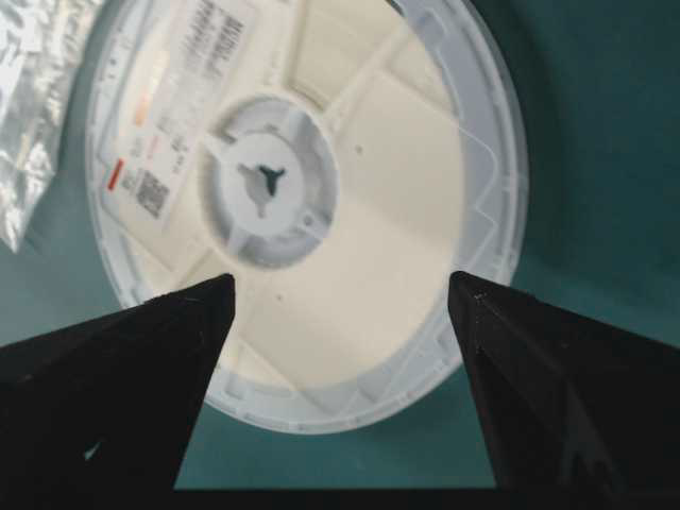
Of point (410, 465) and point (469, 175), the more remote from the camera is point (410, 465).
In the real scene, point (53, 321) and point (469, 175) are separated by 22.3 cm, point to point.
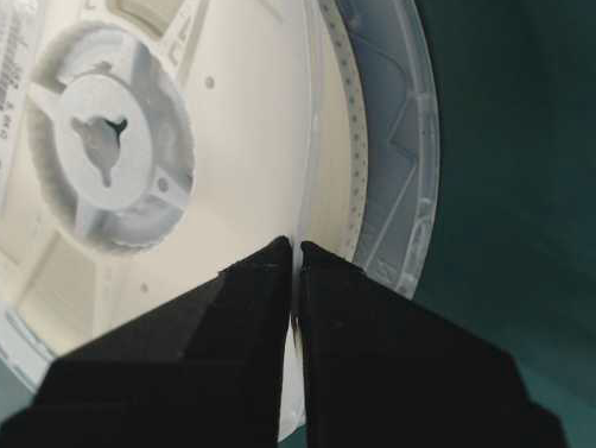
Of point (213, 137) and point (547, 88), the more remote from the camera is point (213, 137).
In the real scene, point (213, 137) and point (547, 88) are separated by 7.7 cm, point to point.
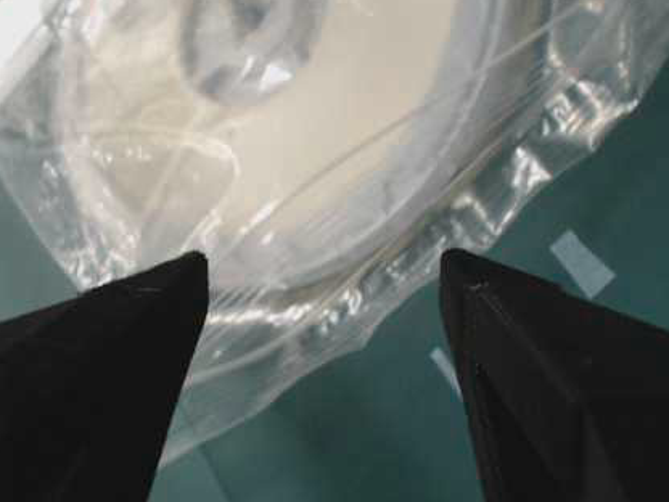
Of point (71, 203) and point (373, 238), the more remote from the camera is point (71, 203).
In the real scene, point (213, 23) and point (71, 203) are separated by 8.4 cm, point to point.
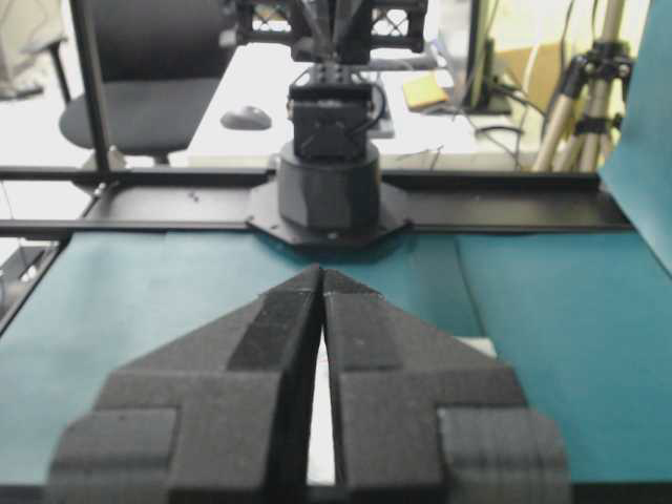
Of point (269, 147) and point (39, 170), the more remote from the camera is point (269, 147).
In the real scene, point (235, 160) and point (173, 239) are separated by 31.3 cm, point to point.
